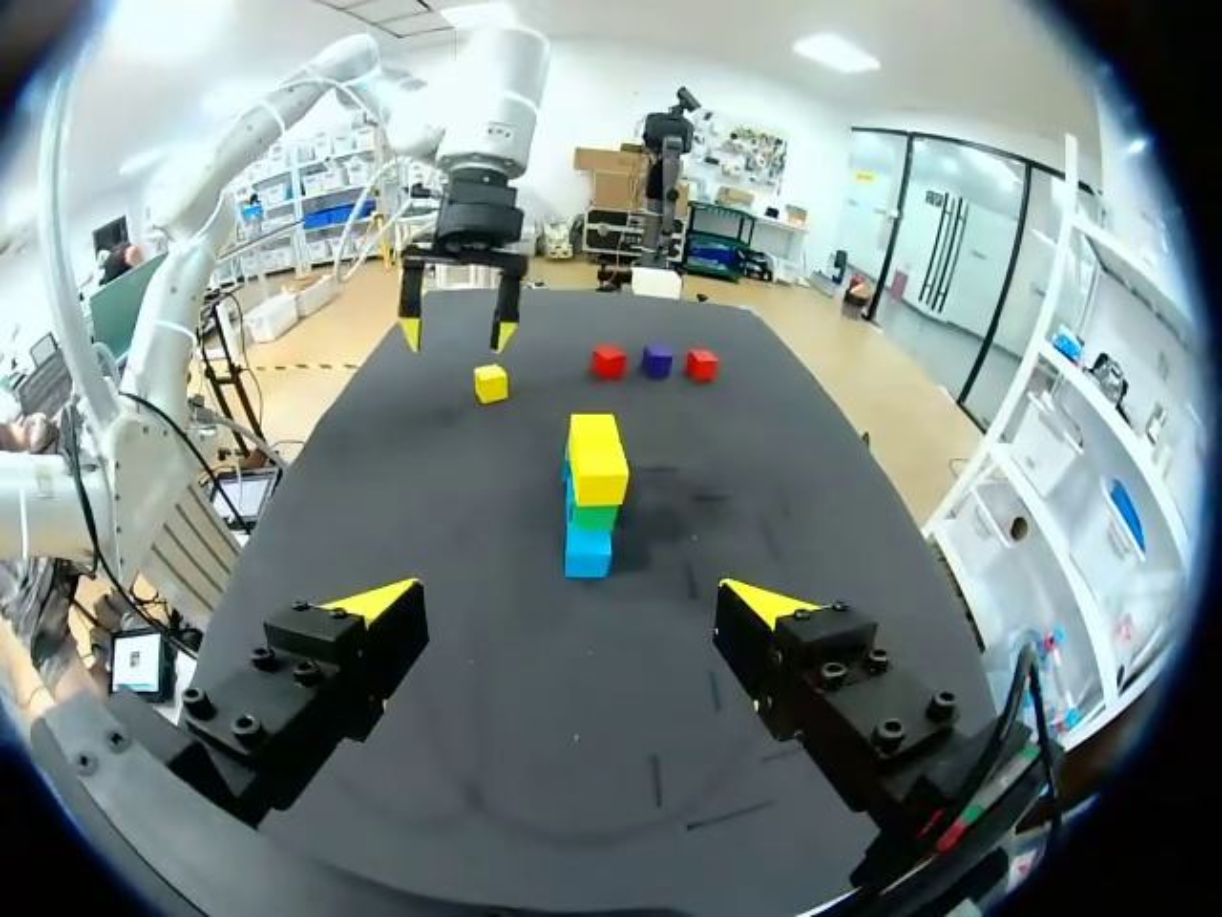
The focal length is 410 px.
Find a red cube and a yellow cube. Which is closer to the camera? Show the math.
Red cube: pixel (701, 362), depth ≈ 50.8 cm
Yellow cube: pixel (600, 467), depth ≈ 24.8 cm
Depths: 24.8 < 50.8
Closer to the camera: yellow cube
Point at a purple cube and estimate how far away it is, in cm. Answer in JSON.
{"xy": [659, 358], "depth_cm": 50.5}
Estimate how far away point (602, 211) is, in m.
3.330
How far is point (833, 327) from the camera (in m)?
3.142
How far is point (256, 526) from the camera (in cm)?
27.6
